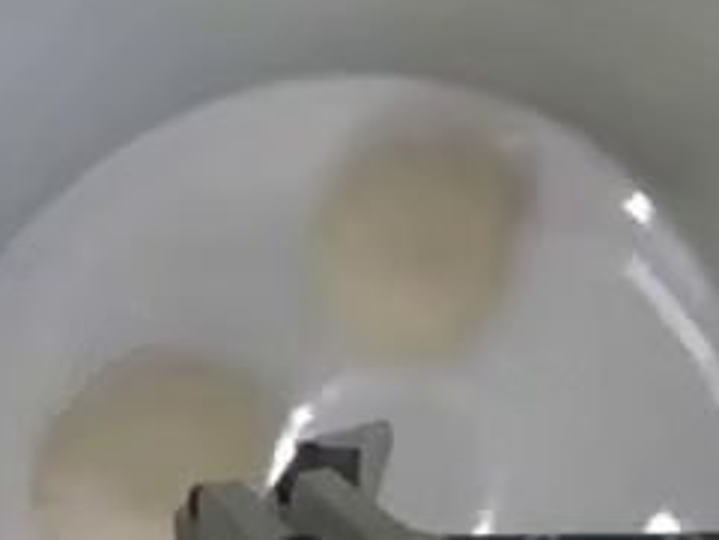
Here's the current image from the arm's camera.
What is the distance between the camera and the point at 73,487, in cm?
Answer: Its depth is about 39 cm.
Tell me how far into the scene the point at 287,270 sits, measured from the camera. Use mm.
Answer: That's 384 mm.
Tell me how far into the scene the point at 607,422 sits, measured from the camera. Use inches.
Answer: Roughly 16 in.
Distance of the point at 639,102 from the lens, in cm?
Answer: The camera is 39 cm from the point at 639,102.
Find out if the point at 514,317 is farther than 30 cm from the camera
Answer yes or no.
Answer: yes
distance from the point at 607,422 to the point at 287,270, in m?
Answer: ~0.14 m
